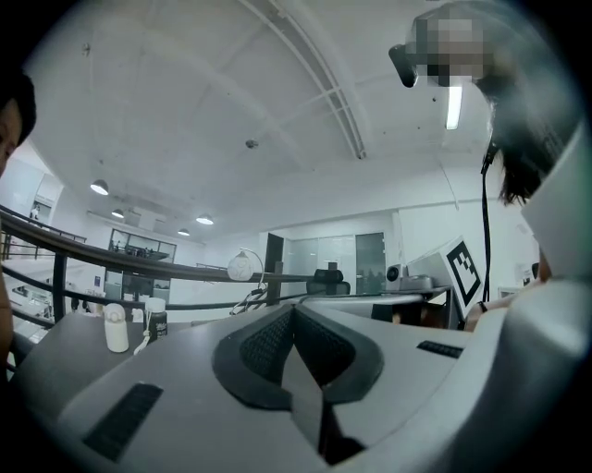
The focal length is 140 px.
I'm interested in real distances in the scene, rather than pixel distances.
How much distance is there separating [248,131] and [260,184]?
135.1 cm

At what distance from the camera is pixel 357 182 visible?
2060 mm

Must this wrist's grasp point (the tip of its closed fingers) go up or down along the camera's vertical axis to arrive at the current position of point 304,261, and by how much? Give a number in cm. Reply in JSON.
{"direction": "down", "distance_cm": 61.7}

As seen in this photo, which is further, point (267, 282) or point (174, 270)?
point (267, 282)

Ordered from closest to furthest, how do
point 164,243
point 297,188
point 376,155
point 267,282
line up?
point 267,282 < point 376,155 < point 297,188 < point 164,243

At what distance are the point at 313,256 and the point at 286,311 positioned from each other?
3682 mm

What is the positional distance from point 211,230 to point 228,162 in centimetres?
259.5

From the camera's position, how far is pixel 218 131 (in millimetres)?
1781

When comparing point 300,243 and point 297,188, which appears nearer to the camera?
point 297,188

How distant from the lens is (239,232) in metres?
3.41

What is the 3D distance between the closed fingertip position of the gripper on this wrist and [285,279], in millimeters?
1005

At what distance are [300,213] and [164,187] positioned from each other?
3.46 m

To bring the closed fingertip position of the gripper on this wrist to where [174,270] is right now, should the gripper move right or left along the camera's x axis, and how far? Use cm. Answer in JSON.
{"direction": "left", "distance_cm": 50.3}

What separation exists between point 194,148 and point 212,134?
49.8 centimetres

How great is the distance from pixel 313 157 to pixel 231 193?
7.259 feet

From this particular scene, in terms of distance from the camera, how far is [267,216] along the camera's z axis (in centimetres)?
293.3

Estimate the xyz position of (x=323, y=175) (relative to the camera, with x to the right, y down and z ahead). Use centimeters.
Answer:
(59.3, -115.9, 242.4)

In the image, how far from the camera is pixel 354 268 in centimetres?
305.7

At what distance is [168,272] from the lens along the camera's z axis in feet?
1.53

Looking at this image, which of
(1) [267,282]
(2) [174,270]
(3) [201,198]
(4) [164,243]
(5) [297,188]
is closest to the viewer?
(2) [174,270]

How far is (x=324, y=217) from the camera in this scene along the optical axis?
2254 mm

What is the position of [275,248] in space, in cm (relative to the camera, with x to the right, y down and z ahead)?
(-42.8, 30.6, 371.1)

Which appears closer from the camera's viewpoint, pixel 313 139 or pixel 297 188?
pixel 313 139

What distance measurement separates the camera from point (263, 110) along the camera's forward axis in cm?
150.9

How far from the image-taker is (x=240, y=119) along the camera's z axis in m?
1.63

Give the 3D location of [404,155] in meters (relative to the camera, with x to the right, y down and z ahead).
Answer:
(1.831, -1.327, 1.701)

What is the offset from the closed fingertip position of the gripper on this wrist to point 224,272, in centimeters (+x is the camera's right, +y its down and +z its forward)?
(-35.2, 12.5, 56.1)
